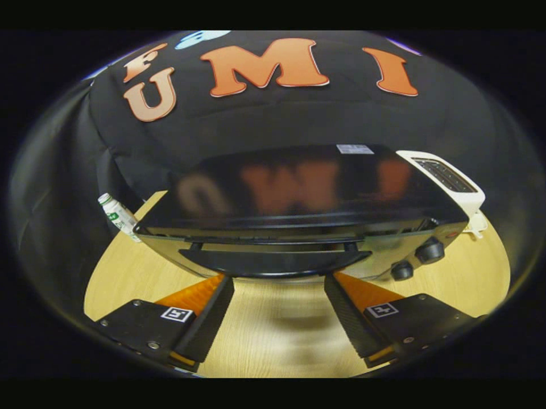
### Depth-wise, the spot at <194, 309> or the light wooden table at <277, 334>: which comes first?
The spot at <194, 309>

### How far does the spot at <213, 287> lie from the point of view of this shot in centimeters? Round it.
12 cm

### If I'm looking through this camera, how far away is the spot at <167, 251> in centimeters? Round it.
21 cm

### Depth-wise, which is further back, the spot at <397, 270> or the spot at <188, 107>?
The spot at <188, 107>

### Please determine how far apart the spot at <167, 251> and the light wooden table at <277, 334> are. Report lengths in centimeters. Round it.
22 cm

